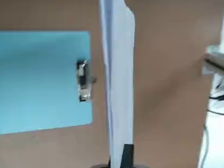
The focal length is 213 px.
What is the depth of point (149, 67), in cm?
49.9
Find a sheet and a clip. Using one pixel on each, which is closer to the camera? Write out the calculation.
Sheet: at (119, 68), depth ≈ 10.3 cm
Clip: at (84, 88), depth ≈ 46.5 cm
Compare the depths: 10.3 < 46.5
Answer: sheet
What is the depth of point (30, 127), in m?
0.470
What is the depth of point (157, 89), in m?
0.530
